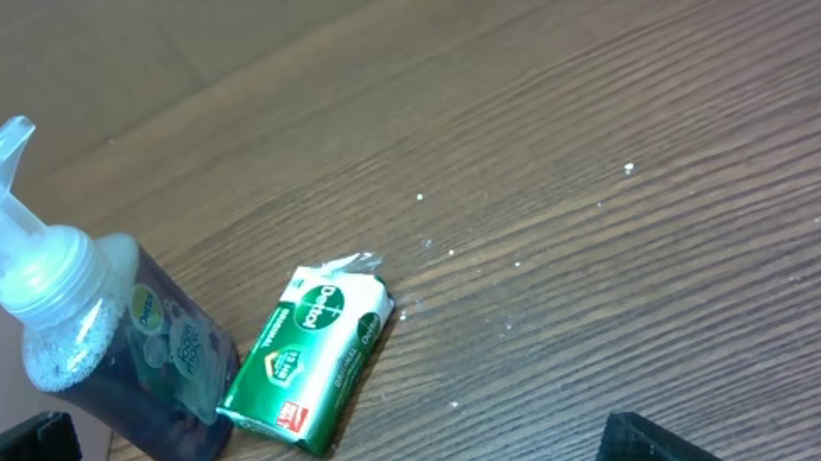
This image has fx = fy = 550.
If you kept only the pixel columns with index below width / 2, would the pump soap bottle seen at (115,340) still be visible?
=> yes
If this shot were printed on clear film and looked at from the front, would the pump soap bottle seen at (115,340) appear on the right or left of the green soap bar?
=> left
